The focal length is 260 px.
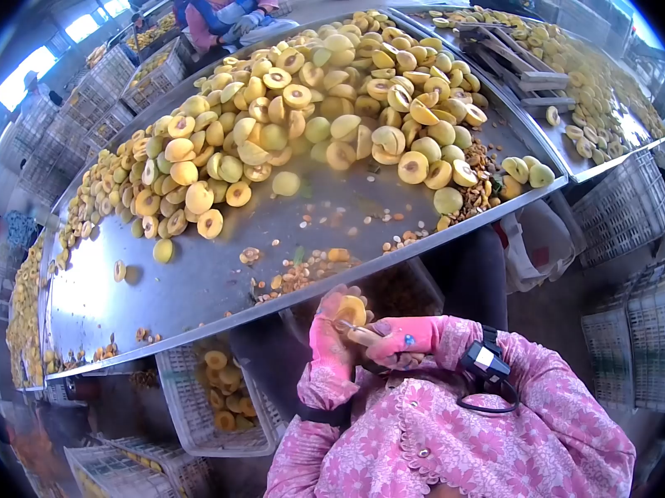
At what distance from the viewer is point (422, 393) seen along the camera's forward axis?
0.26 meters

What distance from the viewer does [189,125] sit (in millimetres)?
491

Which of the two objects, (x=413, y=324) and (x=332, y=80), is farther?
(x=332, y=80)

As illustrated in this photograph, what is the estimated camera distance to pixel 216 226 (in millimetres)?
537

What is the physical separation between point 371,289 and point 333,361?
318mm

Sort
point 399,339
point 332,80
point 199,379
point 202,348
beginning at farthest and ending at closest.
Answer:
point 202,348 > point 199,379 > point 332,80 > point 399,339

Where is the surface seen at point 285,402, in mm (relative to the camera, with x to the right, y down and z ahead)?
(-92, 299, 426)

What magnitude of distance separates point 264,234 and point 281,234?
0.134 feet

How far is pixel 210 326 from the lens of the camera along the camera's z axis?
0.44 metres

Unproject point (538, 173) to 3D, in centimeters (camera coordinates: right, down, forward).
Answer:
(46.0, -17.3, 41.3)

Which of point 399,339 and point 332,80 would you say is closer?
point 399,339

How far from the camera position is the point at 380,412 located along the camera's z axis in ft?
0.86

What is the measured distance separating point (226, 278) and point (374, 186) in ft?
1.24

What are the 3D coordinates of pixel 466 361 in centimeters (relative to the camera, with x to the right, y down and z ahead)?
(16.9, 14.1, 26.7)

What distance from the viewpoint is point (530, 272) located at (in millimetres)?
483

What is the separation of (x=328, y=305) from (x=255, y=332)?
0.747 ft

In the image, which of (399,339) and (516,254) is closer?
(399,339)

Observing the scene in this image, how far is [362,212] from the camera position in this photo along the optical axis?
20.08 inches

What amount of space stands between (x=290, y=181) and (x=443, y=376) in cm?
49.3

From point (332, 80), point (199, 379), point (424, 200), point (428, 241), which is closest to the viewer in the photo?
point (428, 241)

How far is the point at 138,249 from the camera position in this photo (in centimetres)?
62.8

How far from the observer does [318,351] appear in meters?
0.34

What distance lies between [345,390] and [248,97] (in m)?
0.63
